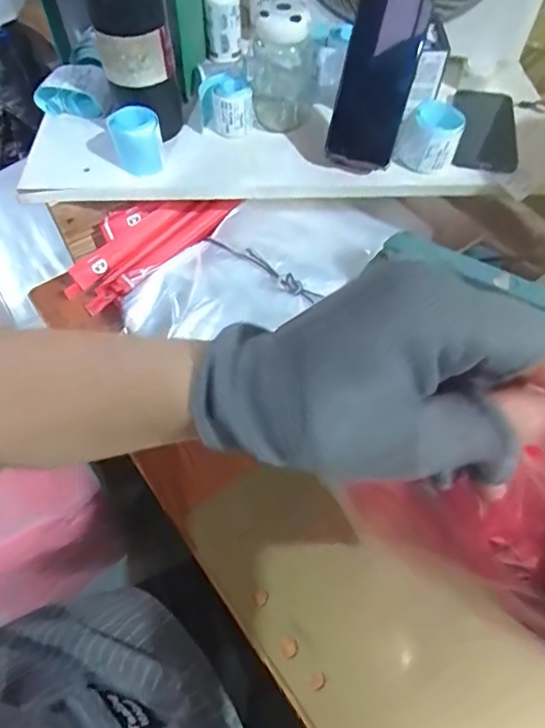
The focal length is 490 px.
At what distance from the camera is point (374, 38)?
48.8 cm

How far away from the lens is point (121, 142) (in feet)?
1.830

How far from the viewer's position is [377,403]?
0.148 metres

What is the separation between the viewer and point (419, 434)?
0.491 ft

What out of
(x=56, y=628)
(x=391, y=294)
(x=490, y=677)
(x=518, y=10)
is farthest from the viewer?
(x=518, y=10)

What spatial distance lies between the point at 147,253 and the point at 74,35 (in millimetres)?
299

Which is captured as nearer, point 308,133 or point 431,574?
point 431,574

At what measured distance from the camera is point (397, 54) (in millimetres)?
490

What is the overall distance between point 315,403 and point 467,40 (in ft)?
2.268

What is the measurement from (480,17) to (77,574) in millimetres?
978

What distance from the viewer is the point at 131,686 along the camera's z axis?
16.19 inches

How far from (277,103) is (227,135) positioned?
0.310 ft

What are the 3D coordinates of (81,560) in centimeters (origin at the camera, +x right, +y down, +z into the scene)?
(-30.0, 31.0, 76.7)

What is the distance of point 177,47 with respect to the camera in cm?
58.7

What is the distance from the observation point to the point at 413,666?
22.50 inches

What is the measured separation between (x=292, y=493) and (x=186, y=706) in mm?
204

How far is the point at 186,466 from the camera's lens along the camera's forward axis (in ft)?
1.840

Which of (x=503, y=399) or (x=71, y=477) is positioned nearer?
(x=503, y=399)

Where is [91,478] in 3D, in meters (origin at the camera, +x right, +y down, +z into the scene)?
(-0.248, 0.156, 0.666)

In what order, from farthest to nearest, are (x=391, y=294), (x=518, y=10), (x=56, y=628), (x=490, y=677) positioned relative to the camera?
(x=518, y=10) → (x=490, y=677) → (x=56, y=628) → (x=391, y=294)

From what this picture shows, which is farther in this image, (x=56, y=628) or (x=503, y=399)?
(x=56, y=628)

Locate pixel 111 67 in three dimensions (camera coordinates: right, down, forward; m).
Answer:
(-0.177, -0.326, 0.537)

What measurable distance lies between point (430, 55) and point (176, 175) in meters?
0.327
